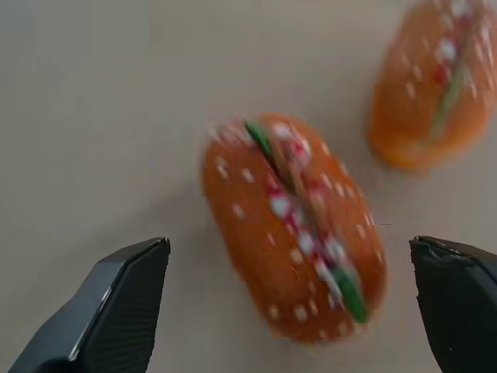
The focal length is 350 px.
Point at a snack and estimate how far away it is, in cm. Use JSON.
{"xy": [290, 210], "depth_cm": 9.5}
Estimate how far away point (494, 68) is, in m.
0.12
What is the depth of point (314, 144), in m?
0.10
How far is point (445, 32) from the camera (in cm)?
12.4
